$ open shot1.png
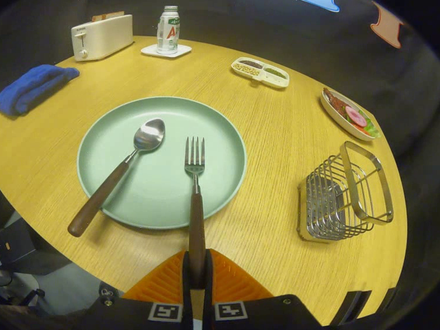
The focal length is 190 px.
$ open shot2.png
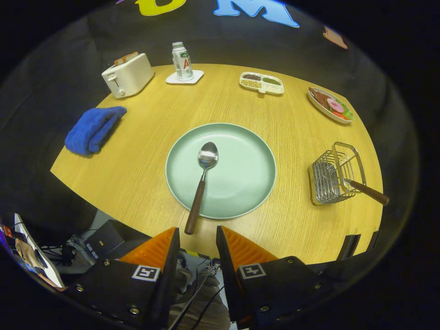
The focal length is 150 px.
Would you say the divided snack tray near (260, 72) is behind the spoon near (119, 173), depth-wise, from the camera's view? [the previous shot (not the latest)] yes
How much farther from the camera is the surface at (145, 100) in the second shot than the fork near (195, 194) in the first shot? 23.0 centimeters
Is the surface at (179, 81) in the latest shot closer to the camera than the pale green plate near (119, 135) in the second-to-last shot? no
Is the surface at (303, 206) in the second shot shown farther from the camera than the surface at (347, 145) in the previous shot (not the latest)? yes
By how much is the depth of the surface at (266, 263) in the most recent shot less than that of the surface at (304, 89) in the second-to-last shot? 41.2 centimeters
